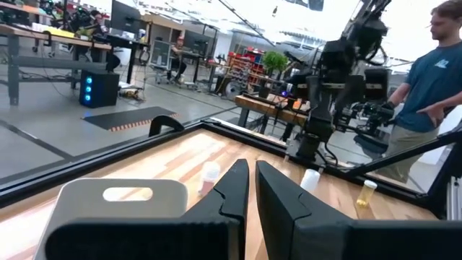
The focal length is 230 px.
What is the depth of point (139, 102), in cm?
403.3
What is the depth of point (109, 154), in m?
0.482
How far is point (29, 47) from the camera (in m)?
3.182
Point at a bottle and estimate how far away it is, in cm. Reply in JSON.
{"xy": [369, 186], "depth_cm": 56.3}
